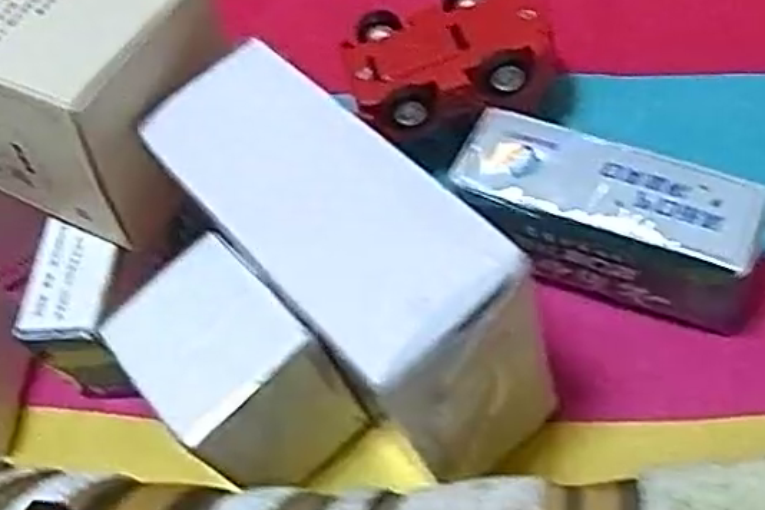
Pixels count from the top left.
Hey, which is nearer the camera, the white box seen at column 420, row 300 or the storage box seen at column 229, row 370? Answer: white box
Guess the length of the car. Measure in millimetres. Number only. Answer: 53
